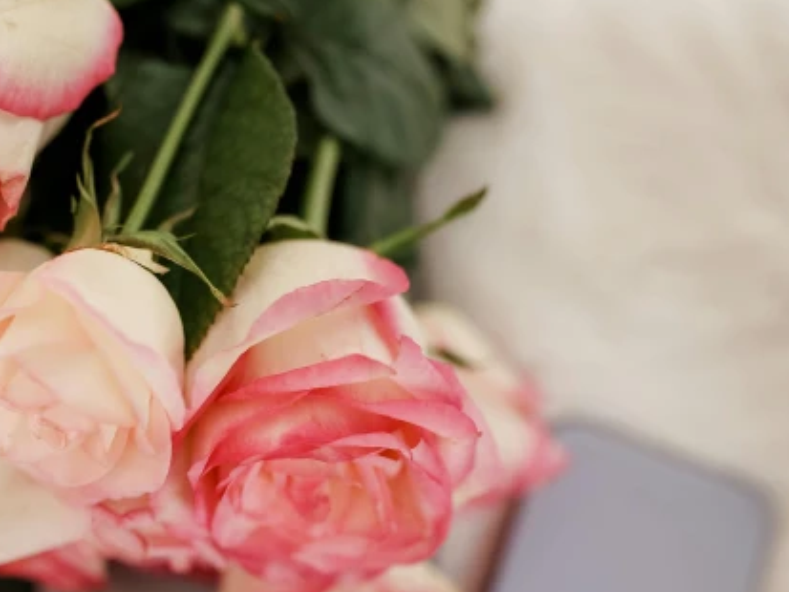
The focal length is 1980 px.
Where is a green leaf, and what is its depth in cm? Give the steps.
Pixel: (207, 165)
Endpoints: (188, 69), (199, 340)
Size in the image = sqrt((199 - 188)^2 + (340 - 69)^2) = 271 px
Real size ≈ 5.7 cm
Distance from the camera = focal length * real size / size in the image = 1980 * 5.7 / 271 = 41.6 cm
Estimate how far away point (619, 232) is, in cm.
60.0
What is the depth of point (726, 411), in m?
0.606
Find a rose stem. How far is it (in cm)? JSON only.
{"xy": [199, 83], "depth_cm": 43.8}
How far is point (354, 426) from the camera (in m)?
0.371
